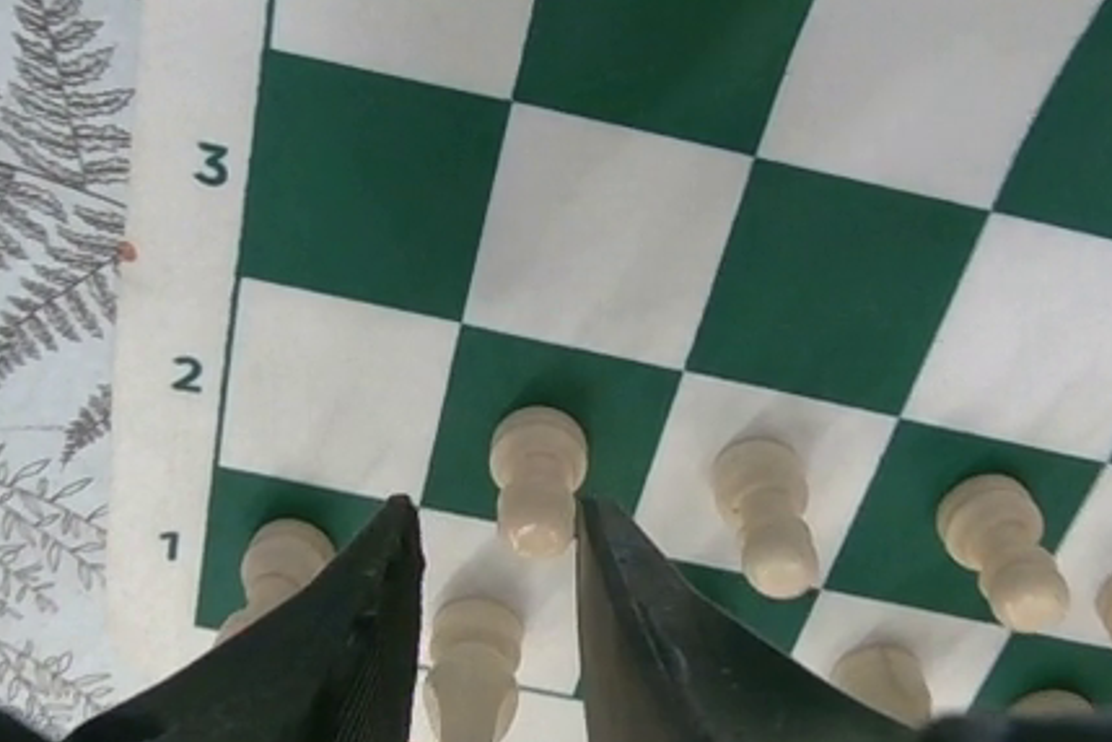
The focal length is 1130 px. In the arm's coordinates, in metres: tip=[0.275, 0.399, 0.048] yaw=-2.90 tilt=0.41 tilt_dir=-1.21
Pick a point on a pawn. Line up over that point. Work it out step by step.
Pawn: pixel (988, 522)
Going straight down, the gripper lands at: (518, 376)
Gap right in the picture ≈ 0.078 m
Gap up in the picture ≈ -0.021 m
Picture right, in the arm's axes = (cos(yaw), sin(yaw)) = (cos(-2.90), sin(-2.90)) = (-0.971, -0.239)
Picture up, in the arm's axes = (-sin(yaw), cos(yaw)) = (0.239, -0.971)
Move = gap right · picture right + gap up · picture up = 0.078 · (-0.971, -0.239) + (-0.021) · (0.239, -0.971) = (-0.081, 0.002) m
Goal = tip + move = (0.275, 0.399) + (-0.081, 0.002) = (0.194, 0.401) m
Length of the move = √((-0.081)² + 0.002²) = 0.081 m
Lined up to begin with (within 0.02 m)? 0.081 ≥ 0.02, so no
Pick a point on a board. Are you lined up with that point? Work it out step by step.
Board: pixel (913, 112)
Going straight down, the gripper lands at: (518, 376)
Gap right in the picture ≈ 0.058 m
Gap up in the picture ≈ 0.044 m
Picture right, in the arm's axes = (cos(yaw), sin(yaw)) = (cos(-2.90), sin(-2.90)) = (-0.971, -0.239)
Picture up, in the arm's axes = (-sin(yaw), cos(yaw)) = (0.239, -0.971)
Move = gap right · picture right + gap up · picture up = 0.058 · (-0.971, -0.239) + 0.044 · (0.239, -0.971) = (-0.046, -0.057) m
Goal = tip + move = (0.275, 0.399) + (-0.046, -0.057) = (0.229, 0.342) m
Length of the move = √((-0.046)² + (-0.057)²) = 0.073 m
Lined up (within 0.02 m)? 0.073 ≥ 0.02, so no
